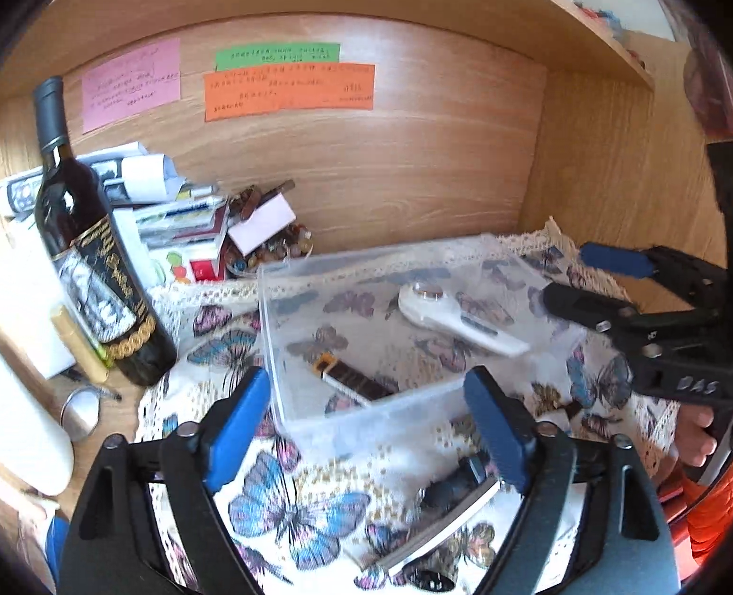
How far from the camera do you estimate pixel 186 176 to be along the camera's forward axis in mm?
285

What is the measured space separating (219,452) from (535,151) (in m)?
0.580

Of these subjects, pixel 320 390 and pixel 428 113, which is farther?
pixel 428 113

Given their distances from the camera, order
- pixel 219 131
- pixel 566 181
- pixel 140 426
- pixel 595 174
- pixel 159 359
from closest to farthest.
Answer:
pixel 140 426
pixel 159 359
pixel 219 131
pixel 595 174
pixel 566 181

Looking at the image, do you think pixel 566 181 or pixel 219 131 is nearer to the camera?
pixel 219 131

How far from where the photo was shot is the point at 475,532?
139 mm

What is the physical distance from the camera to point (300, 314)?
0.989ft

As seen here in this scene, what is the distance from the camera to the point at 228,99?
24.9 cm

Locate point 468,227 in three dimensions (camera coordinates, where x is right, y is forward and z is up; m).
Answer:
(0.180, 0.481, 0.123)

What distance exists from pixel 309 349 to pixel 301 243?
13.0 centimetres

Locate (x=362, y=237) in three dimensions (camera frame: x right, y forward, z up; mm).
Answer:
(-6, 426, 88)

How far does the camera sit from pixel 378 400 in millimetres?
215

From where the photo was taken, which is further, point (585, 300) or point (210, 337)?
point (210, 337)

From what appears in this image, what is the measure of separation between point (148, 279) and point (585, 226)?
582mm

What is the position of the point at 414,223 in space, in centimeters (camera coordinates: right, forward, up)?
(7.5, 44.1, 11.6)

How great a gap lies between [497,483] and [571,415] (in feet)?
0.364

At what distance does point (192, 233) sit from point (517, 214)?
53.6cm

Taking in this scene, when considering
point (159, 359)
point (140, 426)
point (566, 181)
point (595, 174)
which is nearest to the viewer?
point (140, 426)

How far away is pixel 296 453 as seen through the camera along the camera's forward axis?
0.610 ft

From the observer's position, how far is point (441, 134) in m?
0.361

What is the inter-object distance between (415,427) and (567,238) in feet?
1.301

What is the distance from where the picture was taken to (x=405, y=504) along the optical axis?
160 millimetres

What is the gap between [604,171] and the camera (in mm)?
294
